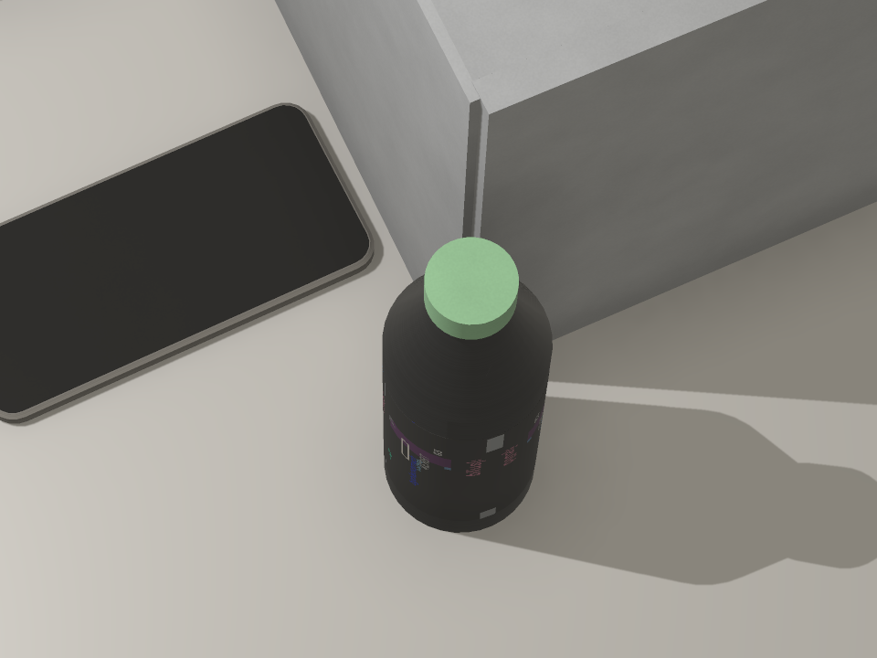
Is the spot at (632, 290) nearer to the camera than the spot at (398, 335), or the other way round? spot at (398, 335)
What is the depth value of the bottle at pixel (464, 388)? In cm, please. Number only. 86.1
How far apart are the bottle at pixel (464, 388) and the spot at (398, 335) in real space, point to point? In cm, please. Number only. 2.9
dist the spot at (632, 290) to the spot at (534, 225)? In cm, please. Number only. 11.6
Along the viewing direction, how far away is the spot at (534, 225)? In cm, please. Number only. 89.9
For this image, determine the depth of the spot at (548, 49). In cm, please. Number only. 80.8
